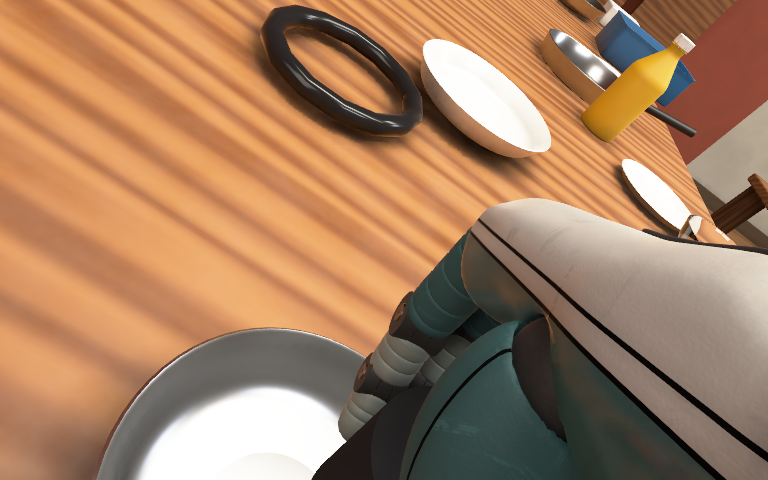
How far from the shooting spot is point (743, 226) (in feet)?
16.348

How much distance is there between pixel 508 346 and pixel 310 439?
0.794 feet

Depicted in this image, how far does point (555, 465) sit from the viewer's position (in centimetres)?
8.3

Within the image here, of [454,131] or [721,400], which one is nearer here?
[721,400]

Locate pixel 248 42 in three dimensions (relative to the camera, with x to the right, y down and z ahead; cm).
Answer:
(-14.1, -20.5, 56.1)

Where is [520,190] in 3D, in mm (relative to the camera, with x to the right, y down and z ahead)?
(178, -64, 702)

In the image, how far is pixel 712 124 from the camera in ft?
15.048

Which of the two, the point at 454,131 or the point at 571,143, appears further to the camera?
the point at 571,143

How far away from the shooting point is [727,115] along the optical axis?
177.92 inches

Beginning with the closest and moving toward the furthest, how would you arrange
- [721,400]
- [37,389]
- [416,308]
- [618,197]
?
[721,400] < [416,308] < [37,389] < [618,197]

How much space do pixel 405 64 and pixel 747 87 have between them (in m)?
4.736

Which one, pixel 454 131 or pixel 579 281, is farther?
pixel 454 131

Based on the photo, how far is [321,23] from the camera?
633 millimetres

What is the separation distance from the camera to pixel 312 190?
464 mm

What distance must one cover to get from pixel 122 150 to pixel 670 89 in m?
1.728

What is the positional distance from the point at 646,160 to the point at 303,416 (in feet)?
3.565

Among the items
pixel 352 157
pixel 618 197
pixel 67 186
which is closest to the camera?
pixel 67 186

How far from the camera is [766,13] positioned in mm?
4044

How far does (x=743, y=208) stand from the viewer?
112.18 inches

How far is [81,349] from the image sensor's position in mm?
277

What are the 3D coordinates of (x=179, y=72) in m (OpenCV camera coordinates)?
(-0.177, -0.145, 0.466)

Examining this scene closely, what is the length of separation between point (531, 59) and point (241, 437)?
1.088 metres

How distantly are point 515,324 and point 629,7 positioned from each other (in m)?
4.887
